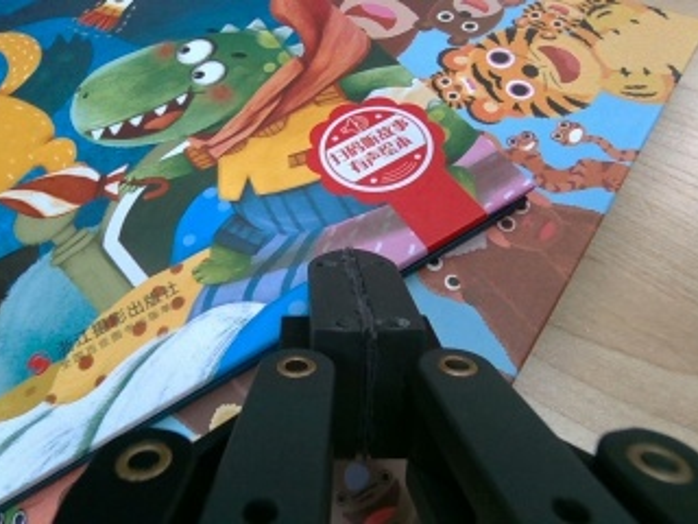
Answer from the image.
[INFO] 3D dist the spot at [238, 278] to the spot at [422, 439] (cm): 5.3
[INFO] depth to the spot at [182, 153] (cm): 13.3
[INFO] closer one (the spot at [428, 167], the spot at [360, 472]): spot at [360, 472]
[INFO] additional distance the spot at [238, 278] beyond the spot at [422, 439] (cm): 3.2
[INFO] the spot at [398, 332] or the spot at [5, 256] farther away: spot at [5, 256]
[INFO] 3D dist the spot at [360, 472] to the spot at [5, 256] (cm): 10.6
